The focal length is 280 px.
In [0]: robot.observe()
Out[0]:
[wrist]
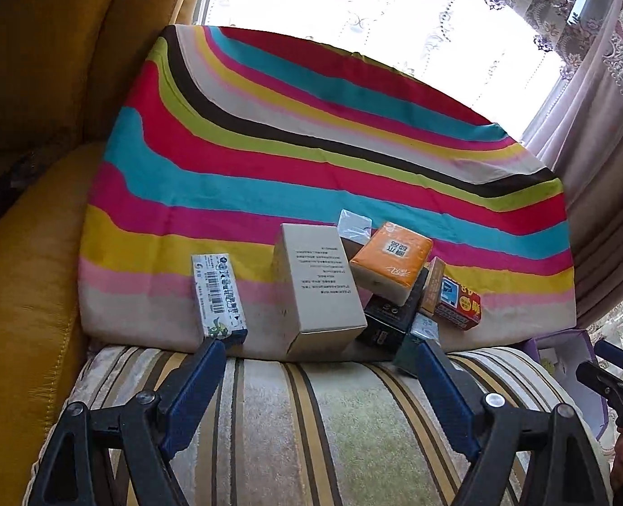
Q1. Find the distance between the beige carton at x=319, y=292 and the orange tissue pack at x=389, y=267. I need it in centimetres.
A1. 5.7 centimetres.

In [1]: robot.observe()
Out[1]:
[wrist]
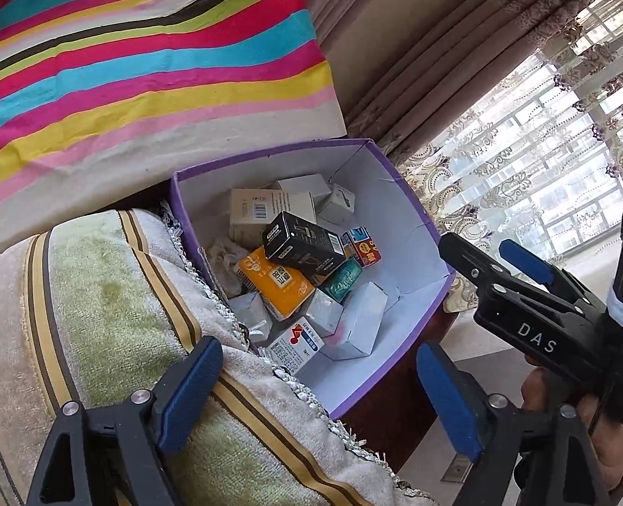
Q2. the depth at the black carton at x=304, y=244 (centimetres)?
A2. 26.8 centimetres.

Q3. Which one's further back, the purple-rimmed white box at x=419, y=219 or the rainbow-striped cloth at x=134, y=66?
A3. The purple-rimmed white box.

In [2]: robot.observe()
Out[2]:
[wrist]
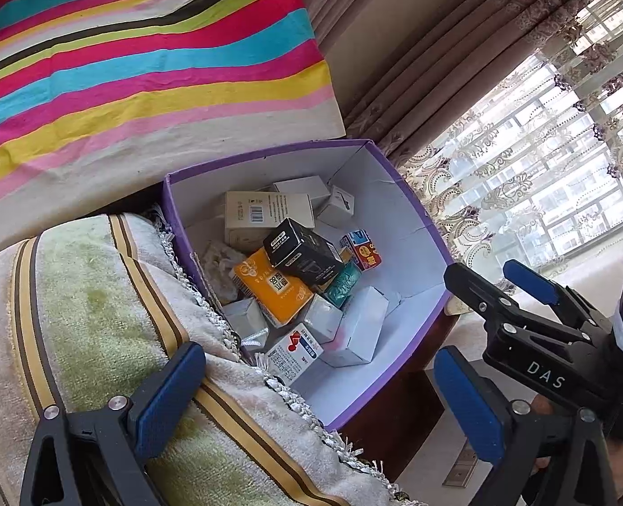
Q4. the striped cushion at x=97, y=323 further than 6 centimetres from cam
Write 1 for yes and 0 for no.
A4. 1

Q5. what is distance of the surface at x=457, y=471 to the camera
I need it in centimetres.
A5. 64.9 centimetres.

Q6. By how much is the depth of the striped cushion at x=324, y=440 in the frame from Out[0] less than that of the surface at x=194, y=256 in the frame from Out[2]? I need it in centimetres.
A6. 5.8 centimetres.

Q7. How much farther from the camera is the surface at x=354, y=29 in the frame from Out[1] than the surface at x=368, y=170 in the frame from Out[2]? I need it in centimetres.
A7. 18.6 centimetres.

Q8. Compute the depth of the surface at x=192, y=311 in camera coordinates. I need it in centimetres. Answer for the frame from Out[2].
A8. 12.5 centimetres.

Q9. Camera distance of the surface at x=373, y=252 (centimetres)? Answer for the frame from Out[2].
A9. 39.0 centimetres.

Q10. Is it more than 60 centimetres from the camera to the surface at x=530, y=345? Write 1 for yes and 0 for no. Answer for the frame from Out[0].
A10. 0

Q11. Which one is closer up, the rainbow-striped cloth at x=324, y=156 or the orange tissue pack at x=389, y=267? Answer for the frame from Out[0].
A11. The orange tissue pack.

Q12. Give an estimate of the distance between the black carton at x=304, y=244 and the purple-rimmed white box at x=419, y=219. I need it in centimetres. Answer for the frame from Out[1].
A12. 20.3 centimetres.

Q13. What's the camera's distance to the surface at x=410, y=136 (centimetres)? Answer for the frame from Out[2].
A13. 86.9 centimetres.

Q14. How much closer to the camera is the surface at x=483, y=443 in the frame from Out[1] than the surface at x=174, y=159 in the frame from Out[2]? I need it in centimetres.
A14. 15.6 centimetres.

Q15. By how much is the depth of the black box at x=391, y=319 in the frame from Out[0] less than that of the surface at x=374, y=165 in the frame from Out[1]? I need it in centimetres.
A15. 18.8 centimetres.

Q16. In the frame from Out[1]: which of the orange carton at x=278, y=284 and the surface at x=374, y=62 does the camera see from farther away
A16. The surface at x=374, y=62.

